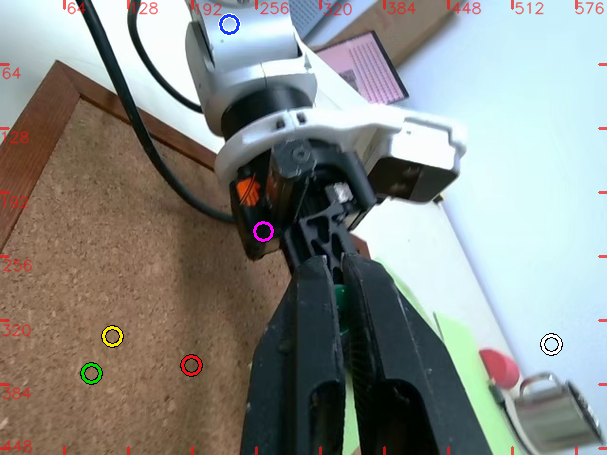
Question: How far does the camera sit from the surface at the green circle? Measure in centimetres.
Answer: 13.9 centimeters.

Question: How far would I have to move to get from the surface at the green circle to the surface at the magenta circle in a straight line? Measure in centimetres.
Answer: 8.7 centimeters.

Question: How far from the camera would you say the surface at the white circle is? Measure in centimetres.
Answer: 60.1 centimeters.

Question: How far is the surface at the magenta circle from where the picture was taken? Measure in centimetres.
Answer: 17.1 centimeters.

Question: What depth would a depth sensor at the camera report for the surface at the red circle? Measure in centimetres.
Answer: 17.1 centimeters.

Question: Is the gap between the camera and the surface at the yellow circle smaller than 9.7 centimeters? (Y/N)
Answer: N.

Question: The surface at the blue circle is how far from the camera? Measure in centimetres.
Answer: 17.3 centimeters.

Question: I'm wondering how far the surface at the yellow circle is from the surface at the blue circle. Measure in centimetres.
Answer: 14.7 centimeters.

